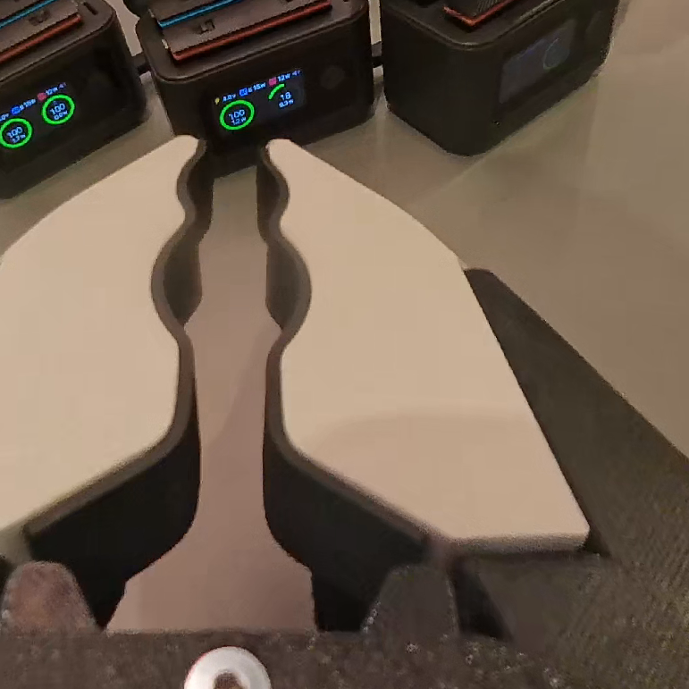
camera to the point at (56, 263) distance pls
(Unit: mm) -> 90
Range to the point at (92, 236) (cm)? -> 9
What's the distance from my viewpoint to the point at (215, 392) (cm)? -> 22
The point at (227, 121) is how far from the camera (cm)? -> 23
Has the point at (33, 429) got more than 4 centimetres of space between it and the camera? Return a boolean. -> True
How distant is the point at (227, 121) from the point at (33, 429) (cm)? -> 18
